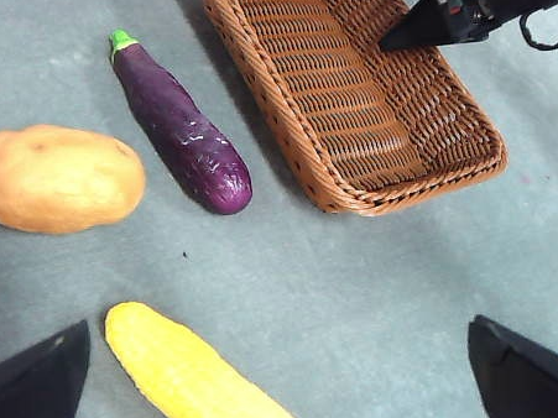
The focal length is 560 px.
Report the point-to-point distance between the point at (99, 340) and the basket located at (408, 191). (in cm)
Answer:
around 22.0 cm
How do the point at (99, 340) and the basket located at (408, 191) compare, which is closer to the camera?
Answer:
the point at (99, 340)
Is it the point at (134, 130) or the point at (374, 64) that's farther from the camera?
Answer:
the point at (374, 64)
